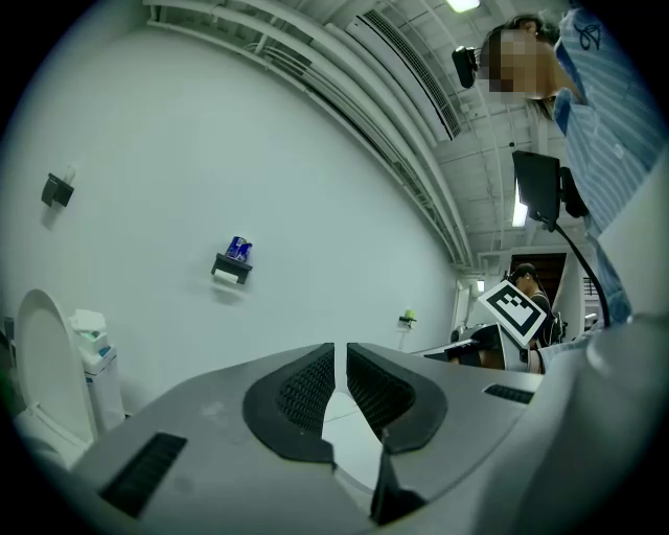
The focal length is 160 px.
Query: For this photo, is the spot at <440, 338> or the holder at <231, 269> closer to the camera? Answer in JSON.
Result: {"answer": "holder at <231, 269>"}
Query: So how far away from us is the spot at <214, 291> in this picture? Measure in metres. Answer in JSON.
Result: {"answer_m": 0.636}
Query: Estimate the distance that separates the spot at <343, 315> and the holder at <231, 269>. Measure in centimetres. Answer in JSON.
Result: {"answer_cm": 79.1}
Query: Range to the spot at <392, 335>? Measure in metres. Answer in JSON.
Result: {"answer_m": 1.554}
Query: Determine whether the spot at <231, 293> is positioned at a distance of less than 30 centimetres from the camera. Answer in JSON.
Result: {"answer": false}
